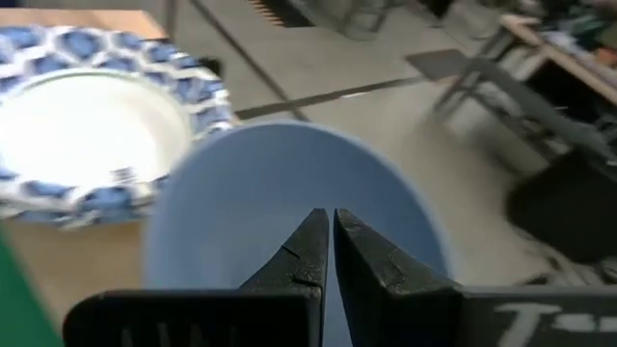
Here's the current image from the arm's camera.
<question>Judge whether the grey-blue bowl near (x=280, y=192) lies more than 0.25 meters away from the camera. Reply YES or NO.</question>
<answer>NO</answer>
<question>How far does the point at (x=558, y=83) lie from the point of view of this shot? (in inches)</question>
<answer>78.6 inches</answer>
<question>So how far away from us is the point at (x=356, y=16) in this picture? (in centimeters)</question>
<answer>310.0 centimeters</answer>
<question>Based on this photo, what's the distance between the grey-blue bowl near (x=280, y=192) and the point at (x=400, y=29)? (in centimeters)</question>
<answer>394.2 centimeters</answer>
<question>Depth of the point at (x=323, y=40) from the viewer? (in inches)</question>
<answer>105.2 inches</answer>
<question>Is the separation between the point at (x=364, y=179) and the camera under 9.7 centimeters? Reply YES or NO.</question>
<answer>NO</answer>
